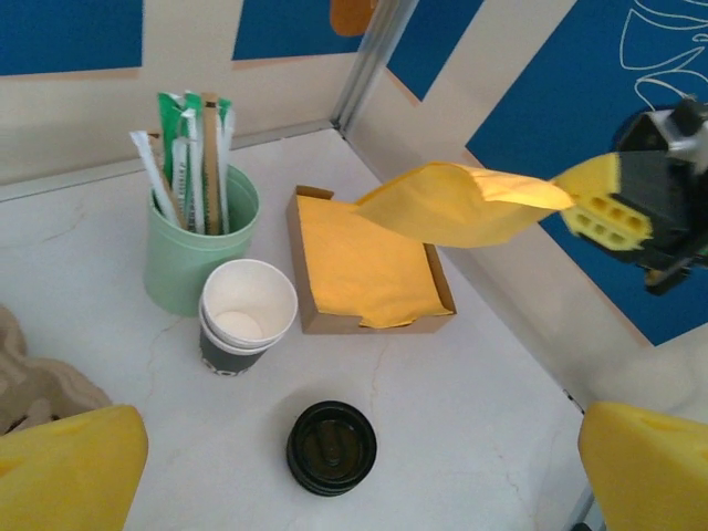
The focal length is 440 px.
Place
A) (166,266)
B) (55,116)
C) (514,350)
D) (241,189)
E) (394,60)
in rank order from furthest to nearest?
1. (394,60)
2. (514,350)
3. (55,116)
4. (241,189)
5. (166,266)

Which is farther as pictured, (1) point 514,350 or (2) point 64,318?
(1) point 514,350

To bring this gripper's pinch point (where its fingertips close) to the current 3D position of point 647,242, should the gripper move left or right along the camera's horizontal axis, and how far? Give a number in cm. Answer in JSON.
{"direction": "right", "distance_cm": 18.5}

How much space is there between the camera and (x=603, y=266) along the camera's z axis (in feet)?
2.082

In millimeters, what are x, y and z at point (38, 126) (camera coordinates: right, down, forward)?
(-369, -161, 501)

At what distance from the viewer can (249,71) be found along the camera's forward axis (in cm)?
64.2

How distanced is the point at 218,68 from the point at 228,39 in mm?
43

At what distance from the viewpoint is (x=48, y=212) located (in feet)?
1.678

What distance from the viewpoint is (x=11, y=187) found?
51.7 centimetres

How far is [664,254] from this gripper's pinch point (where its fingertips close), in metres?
0.270

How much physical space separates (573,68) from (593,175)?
0.388 meters

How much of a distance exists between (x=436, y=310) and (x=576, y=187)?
1.137ft

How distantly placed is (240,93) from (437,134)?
1.096 ft

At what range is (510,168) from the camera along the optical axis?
68.5 cm

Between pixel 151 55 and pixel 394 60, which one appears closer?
pixel 151 55

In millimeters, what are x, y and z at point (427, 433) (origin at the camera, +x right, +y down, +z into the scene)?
(91, 211, 544)

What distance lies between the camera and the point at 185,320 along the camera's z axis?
50.4 centimetres

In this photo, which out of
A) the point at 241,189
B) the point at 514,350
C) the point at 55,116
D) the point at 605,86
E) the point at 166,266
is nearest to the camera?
the point at 166,266

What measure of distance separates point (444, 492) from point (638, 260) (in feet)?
1.181

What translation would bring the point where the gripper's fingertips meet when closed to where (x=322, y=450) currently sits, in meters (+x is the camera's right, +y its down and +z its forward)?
(-0.035, 0.159, 0.359)

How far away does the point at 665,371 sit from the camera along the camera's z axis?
0.625 meters

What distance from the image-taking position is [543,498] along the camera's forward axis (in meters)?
0.557

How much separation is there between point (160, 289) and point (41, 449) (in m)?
0.434

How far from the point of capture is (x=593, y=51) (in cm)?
55.5

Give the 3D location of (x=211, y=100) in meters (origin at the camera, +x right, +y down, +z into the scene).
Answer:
(-0.130, -0.150, 0.393)

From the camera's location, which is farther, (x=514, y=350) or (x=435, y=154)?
(x=435, y=154)

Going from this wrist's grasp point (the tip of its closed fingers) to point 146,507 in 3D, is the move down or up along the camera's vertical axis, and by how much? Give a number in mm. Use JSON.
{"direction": "down", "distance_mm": 186}
